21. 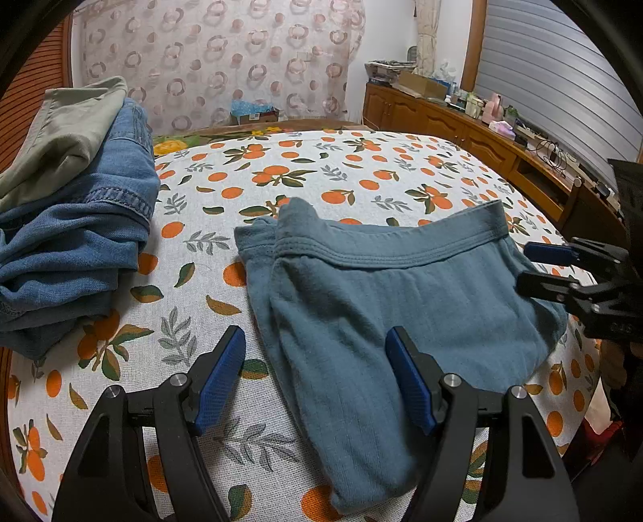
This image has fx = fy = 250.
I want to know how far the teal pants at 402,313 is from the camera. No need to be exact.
~13 centimetres
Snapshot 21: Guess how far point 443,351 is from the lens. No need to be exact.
~12 centimetres
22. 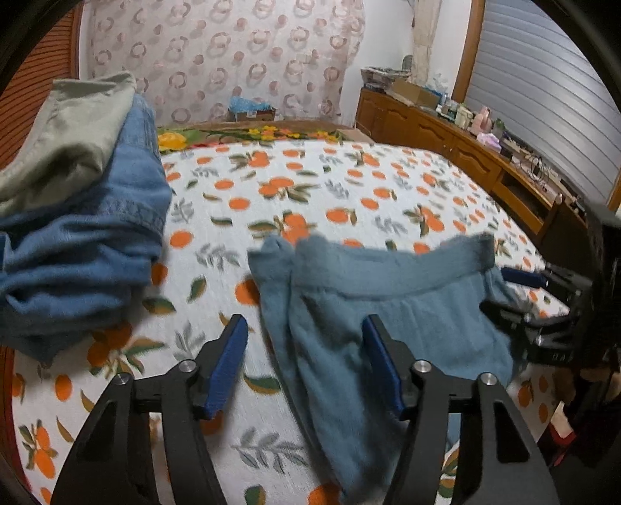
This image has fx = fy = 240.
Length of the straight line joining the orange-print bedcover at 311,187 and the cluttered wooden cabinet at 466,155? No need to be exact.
~136 centimetres
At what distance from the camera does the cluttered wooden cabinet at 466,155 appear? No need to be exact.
~107 centimetres
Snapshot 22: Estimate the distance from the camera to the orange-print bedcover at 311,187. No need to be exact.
~25 centimetres
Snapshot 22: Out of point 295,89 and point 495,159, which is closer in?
point 495,159
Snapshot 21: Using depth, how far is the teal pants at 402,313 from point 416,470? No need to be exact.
~8 centimetres
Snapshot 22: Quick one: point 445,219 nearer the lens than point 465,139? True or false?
true
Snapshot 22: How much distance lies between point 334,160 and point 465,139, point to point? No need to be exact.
~129 centimetres
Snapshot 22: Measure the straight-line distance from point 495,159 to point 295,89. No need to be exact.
~154 centimetres
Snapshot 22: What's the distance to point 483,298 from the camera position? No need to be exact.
~16 centimetres
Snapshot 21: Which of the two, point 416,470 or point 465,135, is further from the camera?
point 465,135
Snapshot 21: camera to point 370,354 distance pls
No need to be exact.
~10 centimetres
